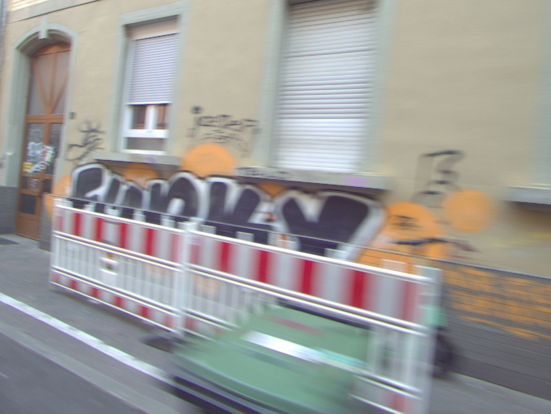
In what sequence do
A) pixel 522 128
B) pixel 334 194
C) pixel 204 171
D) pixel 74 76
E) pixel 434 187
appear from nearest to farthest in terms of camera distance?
1. pixel 522 128
2. pixel 434 187
3. pixel 334 194
4. pixel 204 171
5. pixel 74 76

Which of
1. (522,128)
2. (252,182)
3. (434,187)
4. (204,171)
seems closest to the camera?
(522,128)

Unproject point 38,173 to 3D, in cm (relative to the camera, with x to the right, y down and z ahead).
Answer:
(-479, -65, 803)

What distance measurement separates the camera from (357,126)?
15.6ft

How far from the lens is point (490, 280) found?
12.3 ft

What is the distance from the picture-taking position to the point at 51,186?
7743 millimetres

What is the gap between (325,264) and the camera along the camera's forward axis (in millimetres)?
2934

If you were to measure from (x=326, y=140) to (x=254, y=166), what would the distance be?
94 centimetres

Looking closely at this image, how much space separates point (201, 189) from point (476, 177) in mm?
3327

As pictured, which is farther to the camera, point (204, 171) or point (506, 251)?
point (204, 171)

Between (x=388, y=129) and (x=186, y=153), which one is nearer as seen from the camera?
(x=388, y=129)

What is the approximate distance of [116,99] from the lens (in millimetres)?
6552

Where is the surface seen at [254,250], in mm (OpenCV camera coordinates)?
(-171, 336, 3313)

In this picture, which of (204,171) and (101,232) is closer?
(101,232)

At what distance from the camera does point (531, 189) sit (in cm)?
363

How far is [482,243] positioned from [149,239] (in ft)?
10.2

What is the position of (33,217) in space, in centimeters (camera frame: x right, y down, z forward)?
(-494, 21, 808)

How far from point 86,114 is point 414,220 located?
18.4 feet

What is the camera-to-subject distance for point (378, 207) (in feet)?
14.5

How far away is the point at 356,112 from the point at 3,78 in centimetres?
777

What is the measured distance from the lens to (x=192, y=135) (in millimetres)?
5633

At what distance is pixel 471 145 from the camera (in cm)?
401

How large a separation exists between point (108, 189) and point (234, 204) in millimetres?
2510
